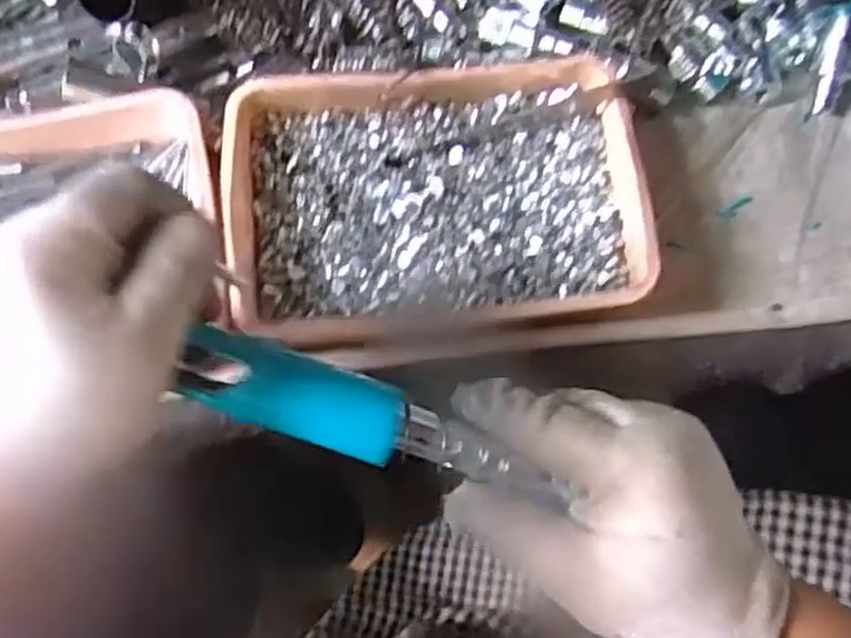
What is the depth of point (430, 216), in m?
0.383
